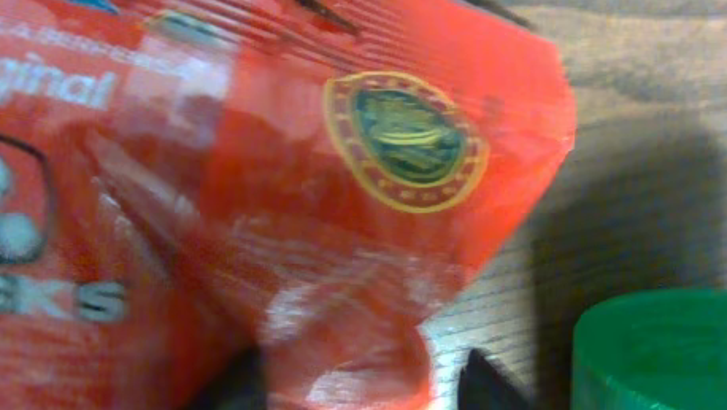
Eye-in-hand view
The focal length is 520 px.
Input: How much do the fingers need to go left or right to get in line with the round green lid at [718, 390]? Give it in cm.
Output: 6.2 right
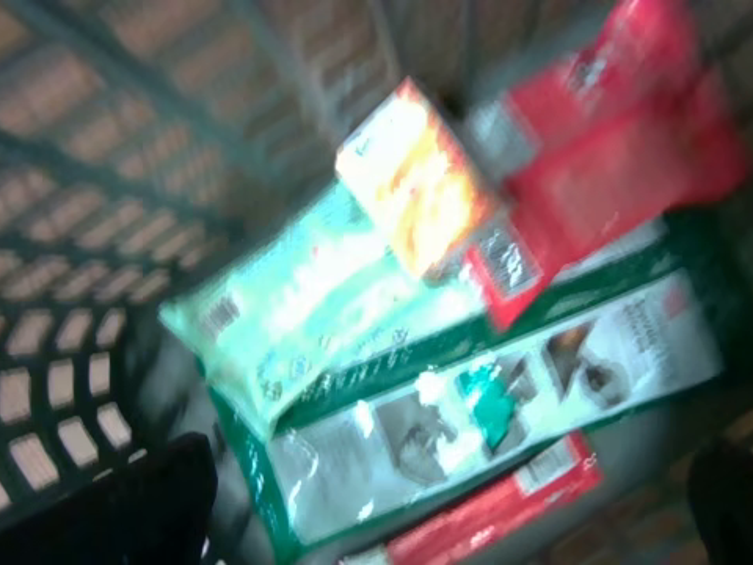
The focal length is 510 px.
Input: How much do the fingers need to go left or right to get in line with the barcode at [549, 465]? Give it in cm.
Output: 5.6 right
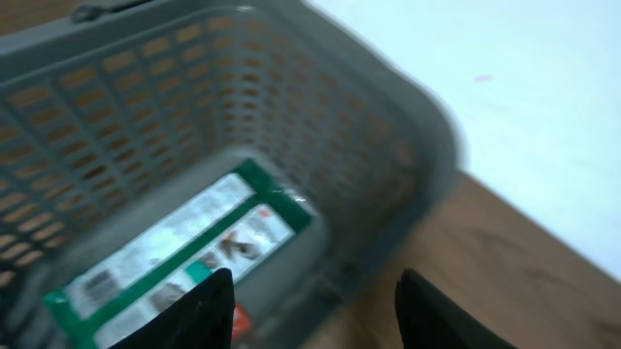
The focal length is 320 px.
Input: How much do the fingers need to go left or right to get in line with the grey basket at [347, 127]? Give it in cm.
Output: 3.5 right
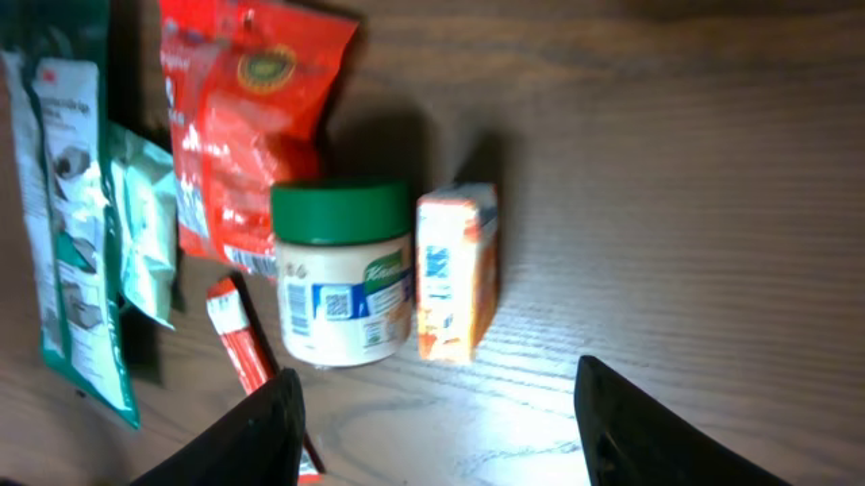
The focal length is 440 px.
Input: How much do the fingers need to go left or right to get in line with the jar at [341, 220]? Give it in cm.
Output: 3.7 left
